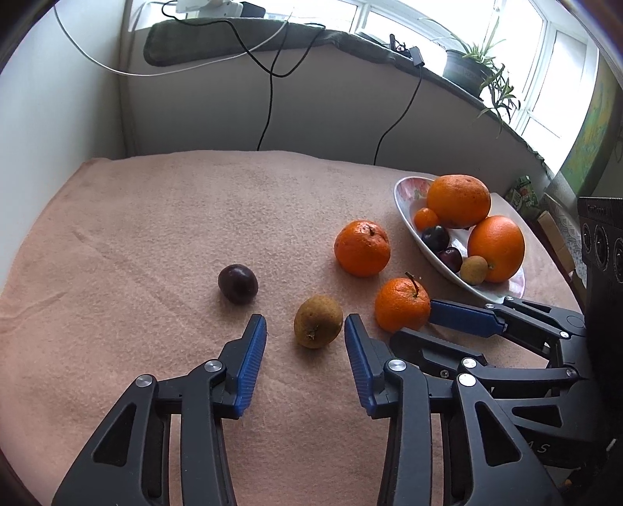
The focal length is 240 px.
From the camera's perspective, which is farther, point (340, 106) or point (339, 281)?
point (340, 106)

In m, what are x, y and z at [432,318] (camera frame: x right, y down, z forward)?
(0.089, 0.042, 0.149)

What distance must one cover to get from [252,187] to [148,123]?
29.4 cm

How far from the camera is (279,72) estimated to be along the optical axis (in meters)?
0.297

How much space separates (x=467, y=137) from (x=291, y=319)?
642 millimetres

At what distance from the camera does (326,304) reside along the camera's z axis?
126 millimetres

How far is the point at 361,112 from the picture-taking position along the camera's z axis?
1.246 feet

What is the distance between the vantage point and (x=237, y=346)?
0.093 m

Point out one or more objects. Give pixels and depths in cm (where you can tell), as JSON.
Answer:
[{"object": "brown fruit", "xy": [319, 326], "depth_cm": 12.0}, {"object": "windowsill", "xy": [201, 43]}]

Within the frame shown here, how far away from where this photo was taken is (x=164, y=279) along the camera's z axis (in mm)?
135

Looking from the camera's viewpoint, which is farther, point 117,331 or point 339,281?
point 339,281

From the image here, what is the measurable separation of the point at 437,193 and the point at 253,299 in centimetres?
19.8

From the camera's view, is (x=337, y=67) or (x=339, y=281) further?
(x=337, y=67)

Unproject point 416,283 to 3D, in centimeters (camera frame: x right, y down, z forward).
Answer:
(7.0, 1.6, 14.1)

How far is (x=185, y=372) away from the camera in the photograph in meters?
0.103

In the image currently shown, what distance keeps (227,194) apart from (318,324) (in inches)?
5.82

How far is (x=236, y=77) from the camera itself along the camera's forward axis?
288mm

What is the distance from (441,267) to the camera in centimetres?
15.7
